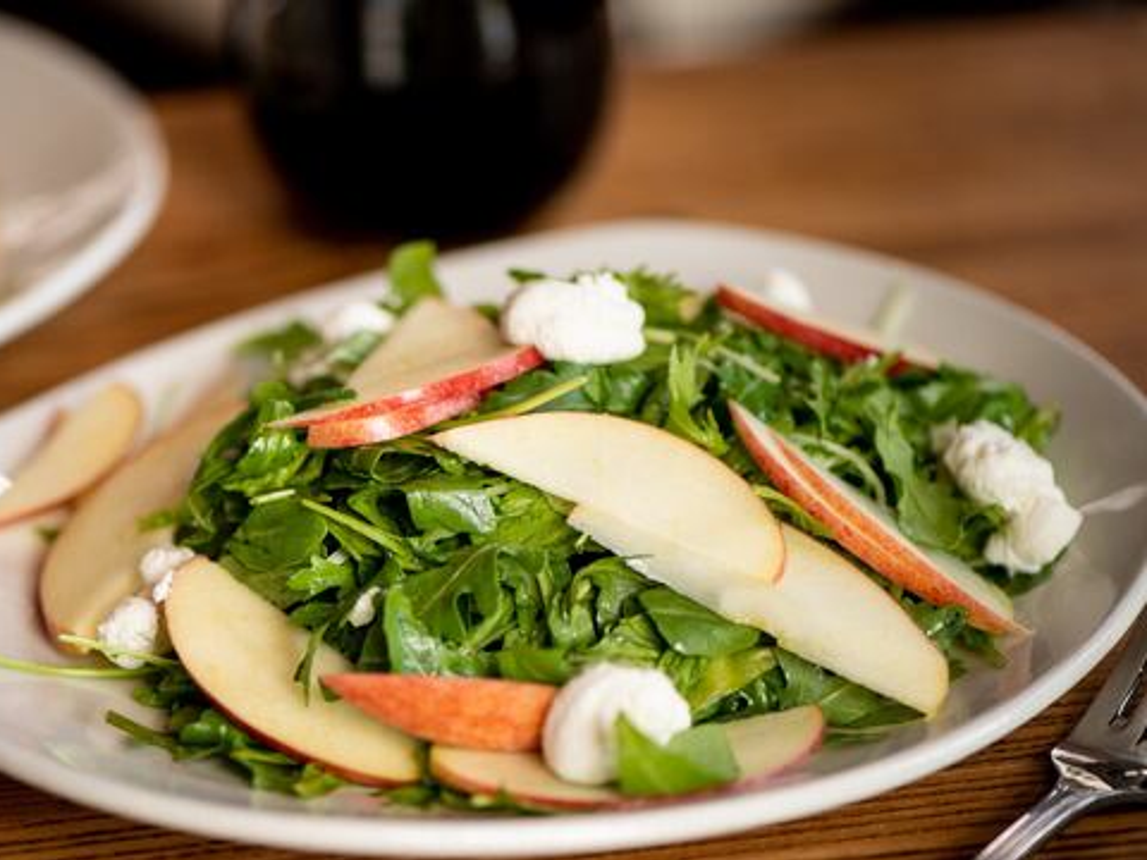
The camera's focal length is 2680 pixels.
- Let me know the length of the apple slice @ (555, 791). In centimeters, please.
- close to 6.6 centimeters
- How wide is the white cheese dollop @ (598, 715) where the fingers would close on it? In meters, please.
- Something like 0.025 meters.
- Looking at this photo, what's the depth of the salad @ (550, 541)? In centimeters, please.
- It's roughly 49.2 centimeters from the lens.
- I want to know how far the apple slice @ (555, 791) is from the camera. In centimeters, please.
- I'd estimate 45.1 centimeters.
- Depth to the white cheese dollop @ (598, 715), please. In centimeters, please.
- 45.2 centimeters or so.
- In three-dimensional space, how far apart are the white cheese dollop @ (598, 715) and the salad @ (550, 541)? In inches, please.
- My estimate is 1.9 inches.
